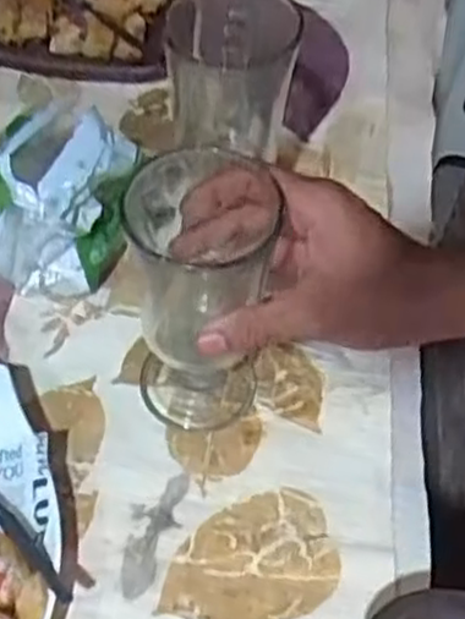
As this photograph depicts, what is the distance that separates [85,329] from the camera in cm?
53.6

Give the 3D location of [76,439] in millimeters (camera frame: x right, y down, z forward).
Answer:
(-88, 73, 489)

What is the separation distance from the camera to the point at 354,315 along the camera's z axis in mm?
417

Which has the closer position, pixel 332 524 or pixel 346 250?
pixel 346 250

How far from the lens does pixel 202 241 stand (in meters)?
0.469

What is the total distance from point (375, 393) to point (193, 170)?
18.0cm

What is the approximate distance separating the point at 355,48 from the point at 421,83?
0.183 ft

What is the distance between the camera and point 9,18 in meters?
0.657

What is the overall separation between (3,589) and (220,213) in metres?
0.214

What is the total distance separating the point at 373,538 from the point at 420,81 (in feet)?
1.217

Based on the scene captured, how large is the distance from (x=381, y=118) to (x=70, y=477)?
353 millimetres

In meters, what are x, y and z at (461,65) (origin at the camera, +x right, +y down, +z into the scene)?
(0.309, -0.321, 1.291)

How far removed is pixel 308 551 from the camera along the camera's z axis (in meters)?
0.459

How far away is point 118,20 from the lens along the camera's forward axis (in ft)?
2.207

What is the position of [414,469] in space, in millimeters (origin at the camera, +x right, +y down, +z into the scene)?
(106, 93, 508)

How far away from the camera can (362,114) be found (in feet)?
2.183

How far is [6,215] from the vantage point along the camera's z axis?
534mm

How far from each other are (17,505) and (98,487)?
0.045 m

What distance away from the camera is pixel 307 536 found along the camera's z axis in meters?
0.465
